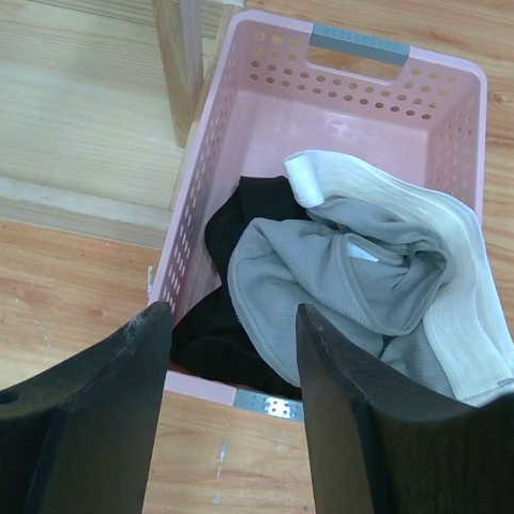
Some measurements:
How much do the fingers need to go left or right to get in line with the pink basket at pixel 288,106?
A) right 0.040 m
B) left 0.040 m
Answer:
A) right 0.040 m
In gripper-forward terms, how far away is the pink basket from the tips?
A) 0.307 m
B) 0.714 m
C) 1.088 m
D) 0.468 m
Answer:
A) 0.307 m
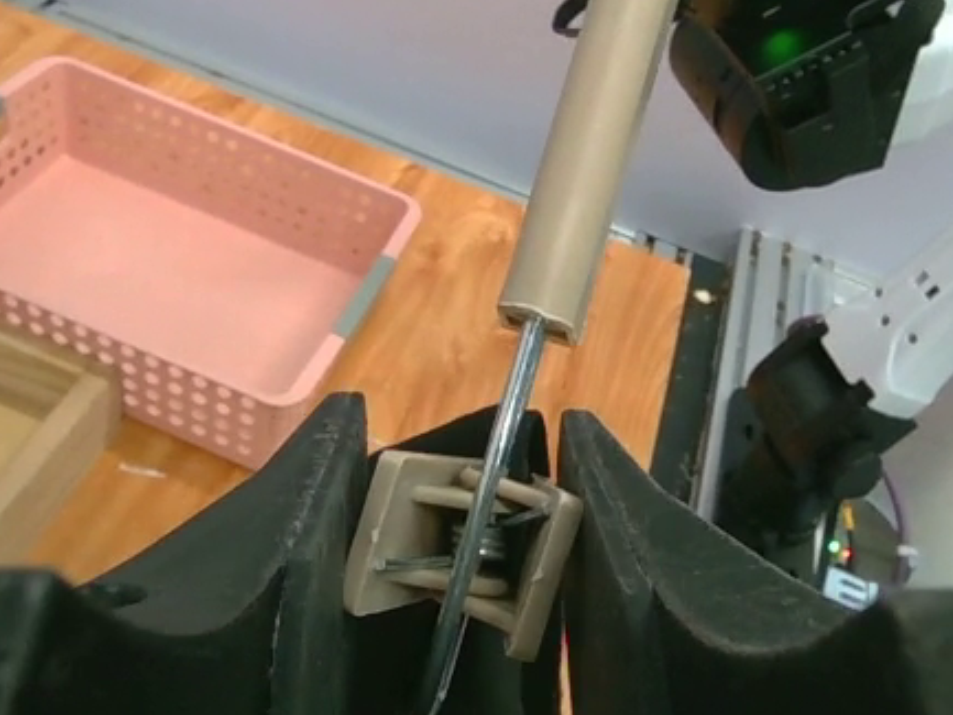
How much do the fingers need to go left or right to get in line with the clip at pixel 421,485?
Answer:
left 0.007 m
